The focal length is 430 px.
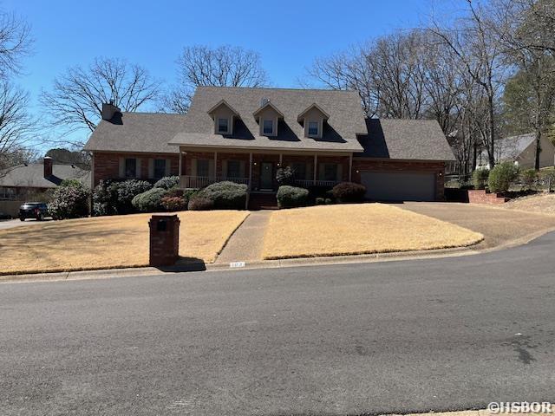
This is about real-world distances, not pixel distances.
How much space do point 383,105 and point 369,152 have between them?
749 inches

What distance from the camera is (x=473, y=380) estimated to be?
376 centimetres

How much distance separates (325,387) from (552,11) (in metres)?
23.5

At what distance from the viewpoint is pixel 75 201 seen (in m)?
27.9

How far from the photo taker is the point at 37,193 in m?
51.8

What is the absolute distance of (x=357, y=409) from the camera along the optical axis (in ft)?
11.0

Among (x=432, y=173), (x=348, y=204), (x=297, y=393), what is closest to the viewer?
(x=297, y=393)

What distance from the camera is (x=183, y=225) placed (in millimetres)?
16766

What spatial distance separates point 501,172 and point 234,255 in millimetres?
18799

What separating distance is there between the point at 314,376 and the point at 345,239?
8.15 m

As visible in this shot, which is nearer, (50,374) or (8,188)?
(50,374)

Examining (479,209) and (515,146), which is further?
(515,146)

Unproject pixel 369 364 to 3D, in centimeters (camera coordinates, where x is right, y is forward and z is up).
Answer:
(88, 412, -149)

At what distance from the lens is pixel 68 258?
10.9 metres

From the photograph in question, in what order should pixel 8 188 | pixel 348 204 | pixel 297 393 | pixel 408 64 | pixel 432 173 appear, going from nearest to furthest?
pixel 297 393
pixel 348 204
pixel 432 173
pixel 408 64
pixel 8 188

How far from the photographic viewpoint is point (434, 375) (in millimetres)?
3869

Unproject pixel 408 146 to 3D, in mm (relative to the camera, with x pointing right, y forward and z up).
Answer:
(9138, 30109, 4313)

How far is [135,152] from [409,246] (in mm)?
24298

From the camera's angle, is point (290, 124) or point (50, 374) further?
point (290, 124)

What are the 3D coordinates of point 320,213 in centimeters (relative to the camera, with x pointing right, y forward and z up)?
(184, 1856, -24)

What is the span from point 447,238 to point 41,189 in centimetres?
5500

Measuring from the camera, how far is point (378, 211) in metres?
18.1

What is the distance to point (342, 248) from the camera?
10789 mm
